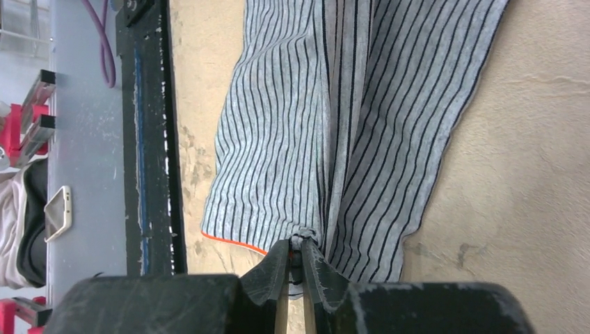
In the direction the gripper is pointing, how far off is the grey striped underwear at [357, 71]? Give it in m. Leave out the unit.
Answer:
0.069
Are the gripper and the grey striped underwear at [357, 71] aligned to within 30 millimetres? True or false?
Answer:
False.
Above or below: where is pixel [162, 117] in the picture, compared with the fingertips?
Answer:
Above.
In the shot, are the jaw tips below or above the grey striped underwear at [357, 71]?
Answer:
Below.
